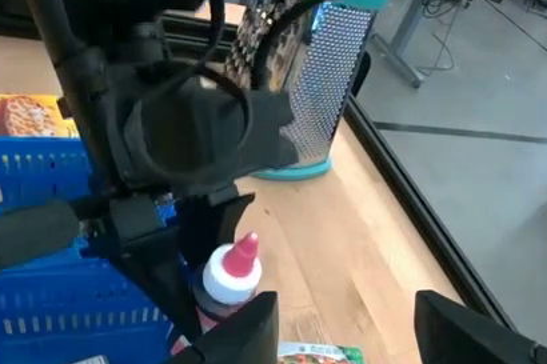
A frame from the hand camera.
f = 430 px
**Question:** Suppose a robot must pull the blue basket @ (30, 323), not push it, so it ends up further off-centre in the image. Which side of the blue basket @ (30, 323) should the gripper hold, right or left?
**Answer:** left

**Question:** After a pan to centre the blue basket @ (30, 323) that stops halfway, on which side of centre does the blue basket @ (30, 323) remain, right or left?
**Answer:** left

